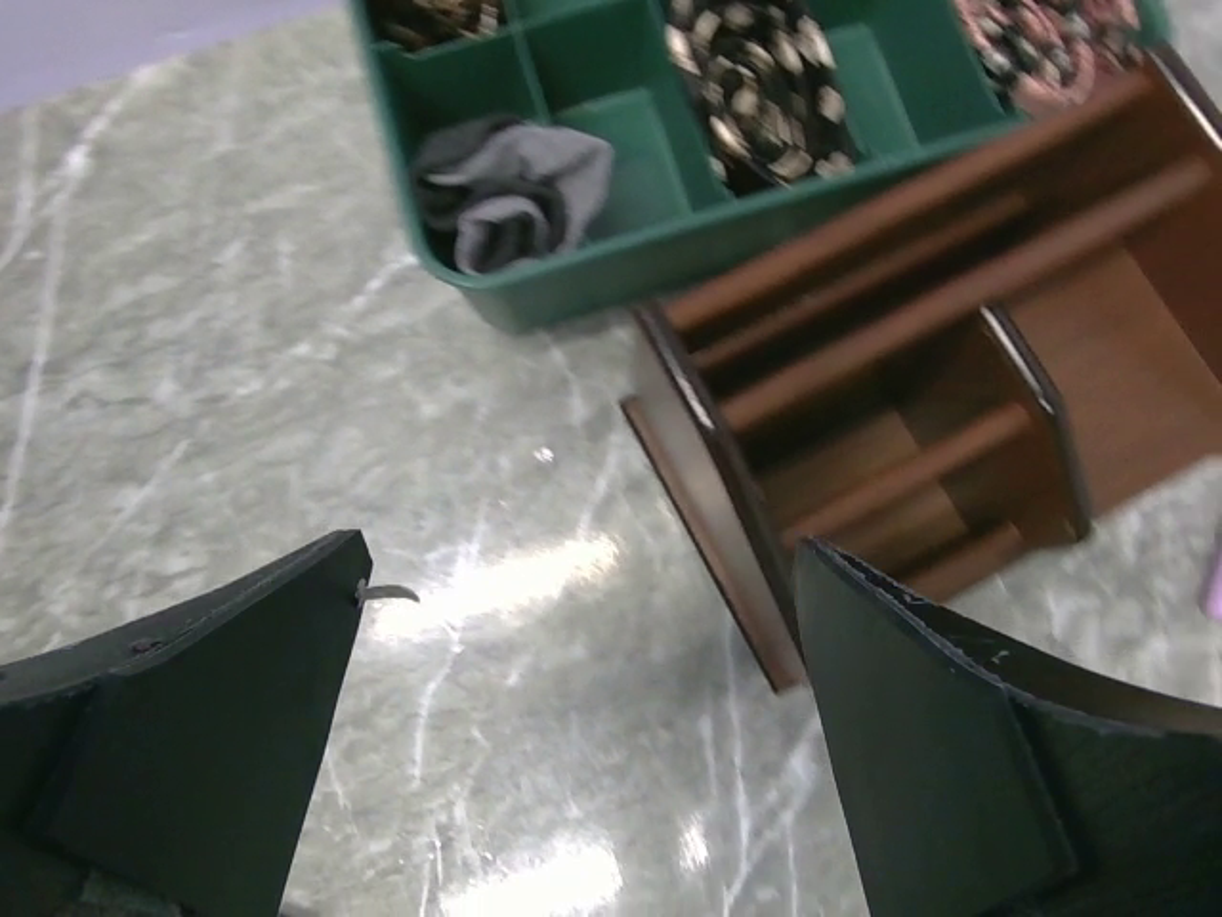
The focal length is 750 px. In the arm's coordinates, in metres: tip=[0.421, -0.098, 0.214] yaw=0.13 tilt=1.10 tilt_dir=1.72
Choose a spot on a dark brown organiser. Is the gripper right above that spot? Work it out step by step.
Dark brown organiser: at (917, 402)
Spot straight below the gripper: (613, 595)
Error right in the picture ≈ 0.127 m
Error up in the picture ≈ 0.078 m
Picture right, in the arm's axes = (cos(yaw), sin(yaw)) = (cos(0.13), sin(0.13)) = (0.992, 0.130)
Picture up, in the arm's axes = (-sin(yaw), cos(yaw)) = (-0.130, 0.992)
Move = error right × picture right + error up × picture up = 0.127 × (0.992, 0.130) + 0.078 × (-0.130, 0.992) = (0.116, 0.094) m
Goal = tip + move = (0.421, -0.098) + (0.116, 0.094) = (0.537, -0.004) m
Distance to move = √(0.116² + 0.094²) = 0.149 m
Lined up (within 0.02 m)? 0.149 ≥ 0.02, so no
